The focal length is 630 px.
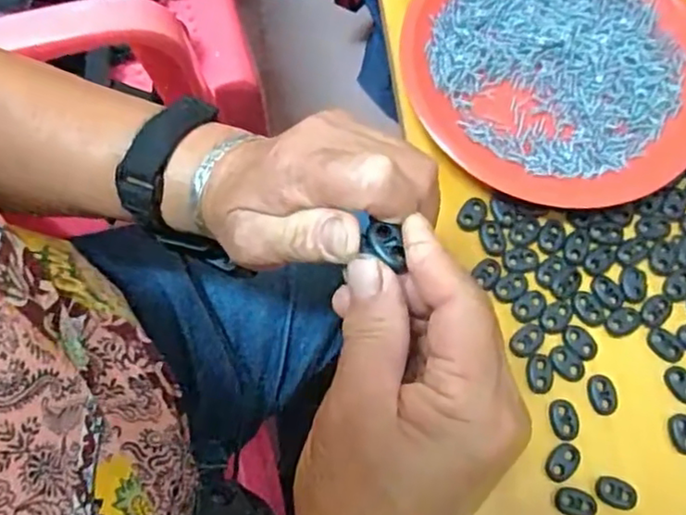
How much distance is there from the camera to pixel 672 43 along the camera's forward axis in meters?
0.41

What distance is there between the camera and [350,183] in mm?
225

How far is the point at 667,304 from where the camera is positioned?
374mm

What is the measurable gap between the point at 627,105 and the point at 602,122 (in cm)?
2.1

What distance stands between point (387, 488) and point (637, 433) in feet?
0.73

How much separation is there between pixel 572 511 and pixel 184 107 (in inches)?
11.72

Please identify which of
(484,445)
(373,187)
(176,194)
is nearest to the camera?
(484,445)

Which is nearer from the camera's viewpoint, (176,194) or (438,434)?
(438,434)

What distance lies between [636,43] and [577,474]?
276mm

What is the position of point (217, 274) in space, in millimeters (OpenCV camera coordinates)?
(-87, 12, 435)

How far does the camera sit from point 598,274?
377 millimetres

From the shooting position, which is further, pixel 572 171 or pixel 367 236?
pixel 572 171

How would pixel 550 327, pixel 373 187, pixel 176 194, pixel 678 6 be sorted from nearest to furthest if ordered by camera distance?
pixel 373 187, pixel 176 194, pixel 550 327, pixel 678 6

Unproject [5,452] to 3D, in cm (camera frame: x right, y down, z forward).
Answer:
(-10.7, 6.2, 19.8)

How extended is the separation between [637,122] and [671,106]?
0.074 ft

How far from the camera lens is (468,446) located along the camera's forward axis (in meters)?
0.19

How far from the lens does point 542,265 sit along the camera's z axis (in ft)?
1.24

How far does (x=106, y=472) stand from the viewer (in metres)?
0.24

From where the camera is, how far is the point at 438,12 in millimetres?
404

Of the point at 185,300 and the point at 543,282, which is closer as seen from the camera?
the point at 543,282

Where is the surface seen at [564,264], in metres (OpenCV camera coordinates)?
(0.133, 0.004, 0.377)

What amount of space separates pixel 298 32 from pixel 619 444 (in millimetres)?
917

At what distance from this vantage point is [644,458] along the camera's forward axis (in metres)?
0.35
